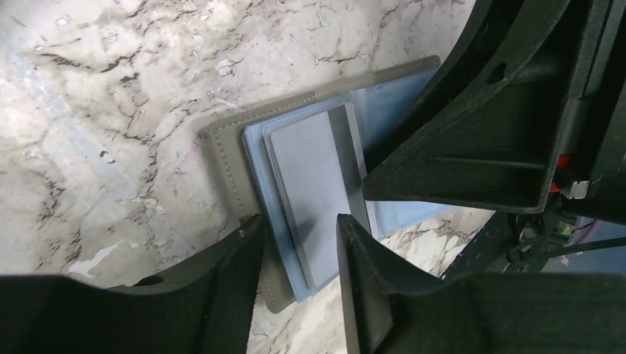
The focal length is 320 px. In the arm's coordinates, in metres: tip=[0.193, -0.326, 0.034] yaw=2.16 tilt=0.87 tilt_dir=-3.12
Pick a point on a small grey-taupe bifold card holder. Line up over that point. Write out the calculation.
Small grey-taupe bifold card holder: at (346, 112)
Spot straight below the gripper: (287, 214)
Gap right in the picture ≈ 0.036 m
Gap up in the picture ≈ 0.050 m
Picture right, in the arm's axes = (cos(yaw), sin(yaw)) = (cos(2.16), sin(2.16)) = (-0.556, 0.831)
Picture up, in the arm's axes = (-sin(yaw), cos(yaw)) = (-0.831, -0.556)
Move = gap right × picture right + gap up × picture up = 0.036 × (-0.556, 0.831) + 0.050 × (-0.831, -0.556) = (-0.062, 0.002) m
Target = tip + move = (0.193, -0.326) + (-0.062, 0.002) = (0.131, -0.324) m
Length of the move = √((-0.062)² + 0.002²) = 0.062 m
Lined up to begin with (within 0.02 m)? 0.062 ≥ 0.02, so no
